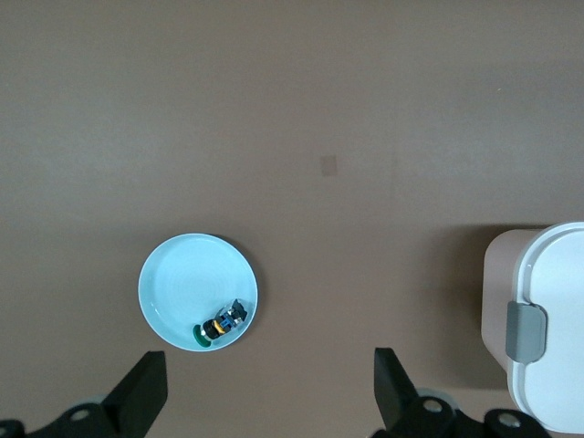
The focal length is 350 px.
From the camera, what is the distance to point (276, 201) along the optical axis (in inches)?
21.01

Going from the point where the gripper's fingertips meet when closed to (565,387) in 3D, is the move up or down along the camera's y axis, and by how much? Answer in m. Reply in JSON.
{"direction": "down", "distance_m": 0.116}

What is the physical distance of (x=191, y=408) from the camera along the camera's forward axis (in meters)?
0.575

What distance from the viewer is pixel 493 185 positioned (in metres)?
0.513

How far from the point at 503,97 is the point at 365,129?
0.654ft

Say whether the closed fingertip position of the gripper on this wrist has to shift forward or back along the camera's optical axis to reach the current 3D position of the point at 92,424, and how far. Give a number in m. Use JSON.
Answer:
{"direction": "back", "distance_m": 0.066}

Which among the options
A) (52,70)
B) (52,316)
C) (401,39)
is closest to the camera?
(401,39)

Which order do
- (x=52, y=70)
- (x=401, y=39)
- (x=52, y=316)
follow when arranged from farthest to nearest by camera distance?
(x=52, y=316) > (x=52, y=70) > (x=401, y=39)

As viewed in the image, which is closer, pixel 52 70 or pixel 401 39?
pixel 401 39

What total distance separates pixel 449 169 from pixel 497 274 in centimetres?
16.2

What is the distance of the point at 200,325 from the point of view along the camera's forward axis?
0.552 metres

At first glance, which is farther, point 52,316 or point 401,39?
point 52,316

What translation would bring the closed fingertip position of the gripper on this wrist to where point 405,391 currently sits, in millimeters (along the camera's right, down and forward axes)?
(46, -7, -50)

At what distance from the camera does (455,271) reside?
1.732ft

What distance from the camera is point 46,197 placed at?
55.4 centimetres

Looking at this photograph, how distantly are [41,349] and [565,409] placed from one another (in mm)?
741

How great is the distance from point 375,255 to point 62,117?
52.4cm

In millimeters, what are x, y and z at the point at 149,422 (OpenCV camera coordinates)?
(-55, 76, 133)

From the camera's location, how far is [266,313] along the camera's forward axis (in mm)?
552

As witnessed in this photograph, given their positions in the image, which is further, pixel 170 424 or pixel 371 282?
pixel 170 424

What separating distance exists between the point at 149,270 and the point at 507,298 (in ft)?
1.610

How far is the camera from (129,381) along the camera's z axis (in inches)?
4.79

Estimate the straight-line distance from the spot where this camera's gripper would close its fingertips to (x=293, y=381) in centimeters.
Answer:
43.9

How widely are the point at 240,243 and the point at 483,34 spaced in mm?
460

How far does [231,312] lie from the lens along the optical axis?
520mm

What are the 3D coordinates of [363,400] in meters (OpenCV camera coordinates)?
(0.109, 0.280, 0.556)

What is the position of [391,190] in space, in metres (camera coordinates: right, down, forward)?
(0.142, -0.048, 0.522)
